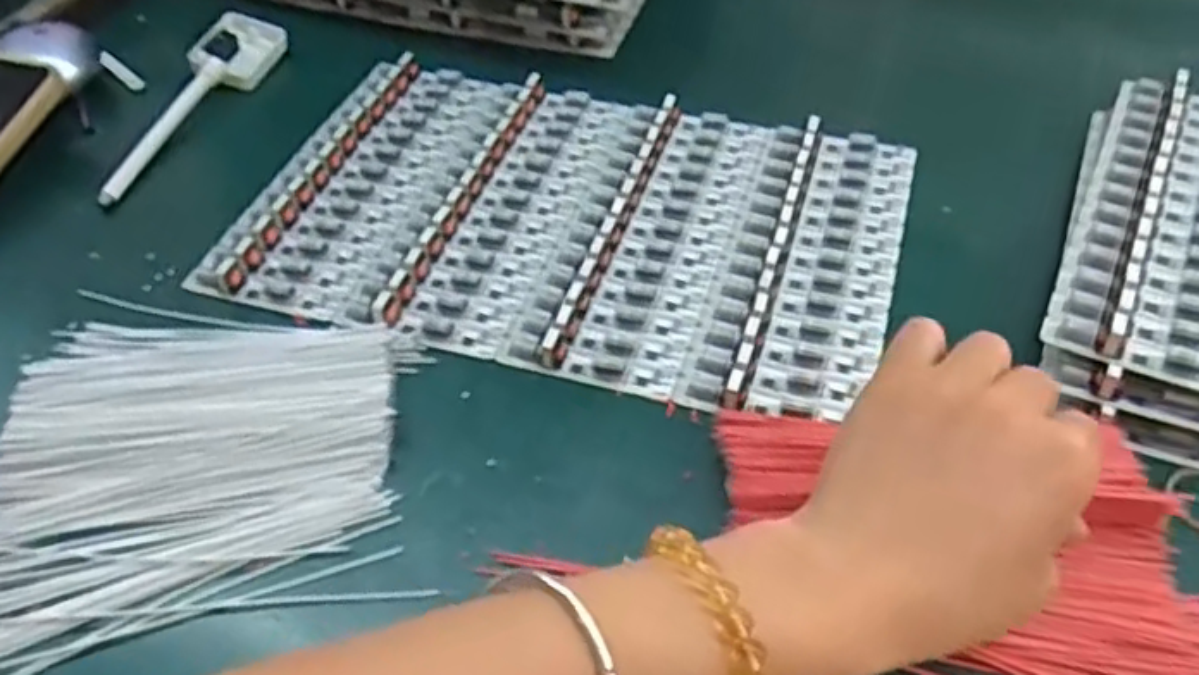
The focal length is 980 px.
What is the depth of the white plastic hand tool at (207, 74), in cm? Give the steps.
Opposite edges: (275, 24), (98, 203)
Physical size parallel to the image plane ≈ 13.2 cm
Size in pixels = √((275 - 98)² + (203 - 24)²) = 252 px
Depth = focal length · physical size / size in pixels = 980 · 13.2 / 252 = 51.3 cm
